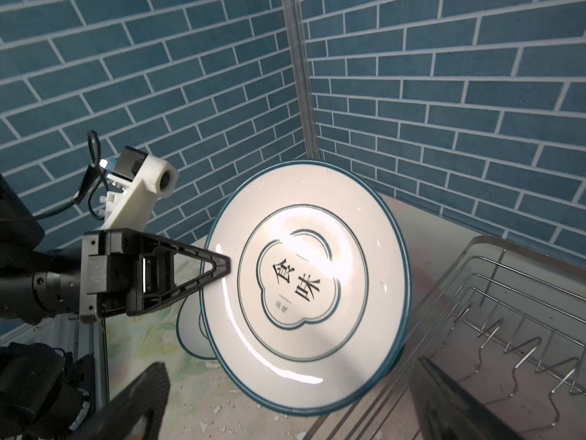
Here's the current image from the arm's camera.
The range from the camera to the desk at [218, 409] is 35.2 cm.
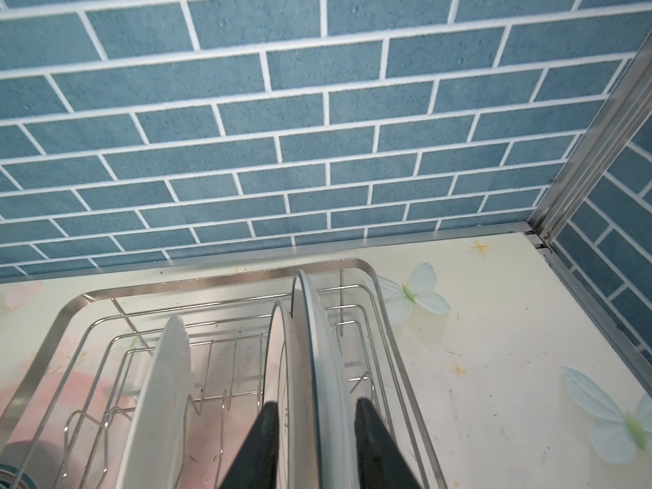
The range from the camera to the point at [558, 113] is 37.2 cm.
